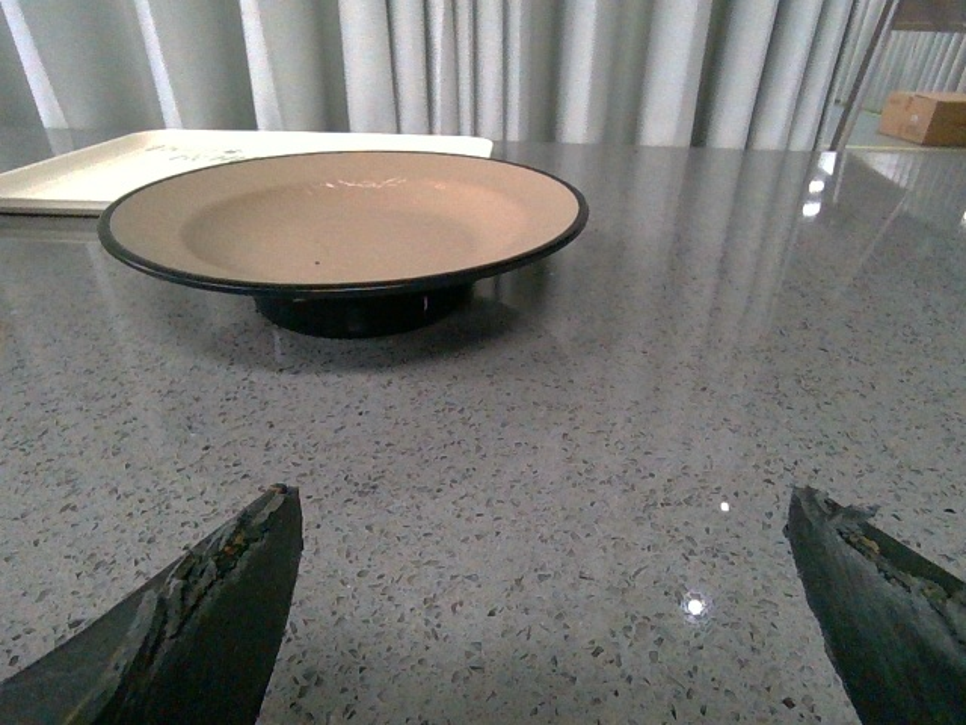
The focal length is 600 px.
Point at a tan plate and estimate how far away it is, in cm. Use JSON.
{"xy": [341, 219], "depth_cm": 34.9}
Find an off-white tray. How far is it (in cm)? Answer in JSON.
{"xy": [91, 168], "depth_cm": 53.2}
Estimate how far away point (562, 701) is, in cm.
12.9
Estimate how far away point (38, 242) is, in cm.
37.7
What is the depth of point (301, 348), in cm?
26.4
